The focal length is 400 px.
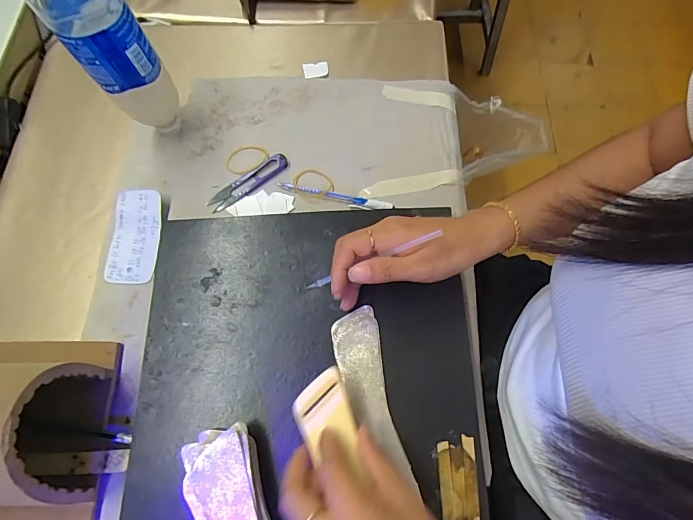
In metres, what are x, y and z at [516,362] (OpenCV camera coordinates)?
(0.155, 0.093, 0.363)

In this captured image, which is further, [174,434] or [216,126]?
[216,126]

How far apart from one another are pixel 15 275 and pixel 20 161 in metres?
0.146

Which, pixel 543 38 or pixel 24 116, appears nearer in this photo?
pixel 24 116

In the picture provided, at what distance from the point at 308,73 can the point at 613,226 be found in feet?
1.321

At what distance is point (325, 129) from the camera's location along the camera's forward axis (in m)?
0.480

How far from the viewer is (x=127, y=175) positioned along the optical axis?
18.04 inches

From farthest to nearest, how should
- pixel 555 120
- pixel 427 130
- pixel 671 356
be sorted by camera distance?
1. pixel 555 120
2. pixel 427 130
3. pixel 671 356

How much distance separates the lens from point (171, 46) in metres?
0.528

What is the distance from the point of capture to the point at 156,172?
0.457m

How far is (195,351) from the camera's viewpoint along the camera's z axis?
37.3cm

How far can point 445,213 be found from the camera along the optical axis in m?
0.425

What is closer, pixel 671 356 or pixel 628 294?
pixel 671 356

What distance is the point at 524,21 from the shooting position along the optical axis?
147.2cm

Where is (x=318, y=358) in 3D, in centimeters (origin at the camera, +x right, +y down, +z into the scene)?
(-2.6, 9.2, 37.1)

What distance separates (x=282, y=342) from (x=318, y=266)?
82 mm

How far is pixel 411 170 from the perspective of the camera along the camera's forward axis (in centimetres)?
46.1

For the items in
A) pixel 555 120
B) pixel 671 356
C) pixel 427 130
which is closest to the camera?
pixel 671 356

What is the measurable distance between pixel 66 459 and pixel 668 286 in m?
0.465

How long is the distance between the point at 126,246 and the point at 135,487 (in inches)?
9.21

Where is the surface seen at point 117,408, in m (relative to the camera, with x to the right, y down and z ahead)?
(-0.216, 0.140, 0.376)

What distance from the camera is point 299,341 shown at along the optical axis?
1.233ft

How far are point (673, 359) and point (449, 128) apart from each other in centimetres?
35.1
